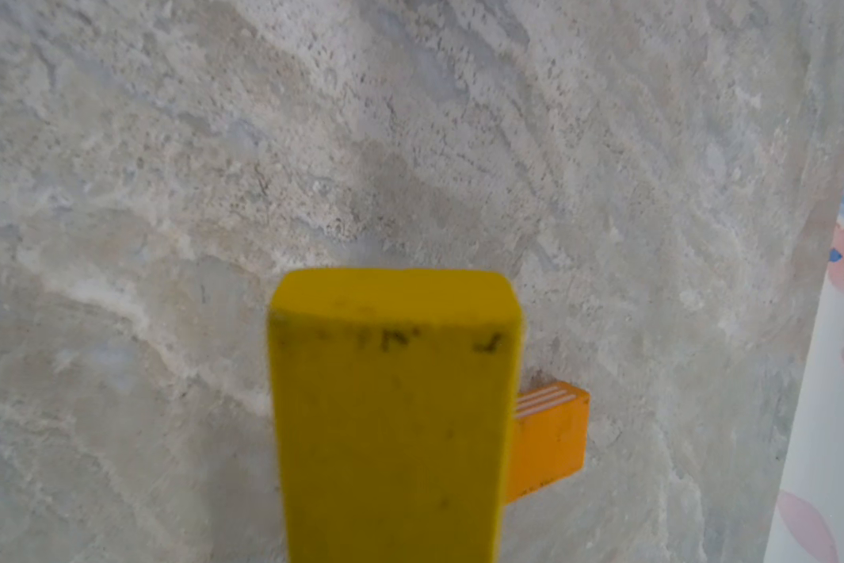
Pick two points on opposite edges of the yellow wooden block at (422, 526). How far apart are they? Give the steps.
Physical span ≈ 2.7 cm
Opposite edges: (287, 526), (498, 526)
Span in pixels = 498 - 287 = 211 px
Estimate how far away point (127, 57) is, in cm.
10.3
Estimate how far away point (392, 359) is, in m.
0.061
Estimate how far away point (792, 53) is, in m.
0.243
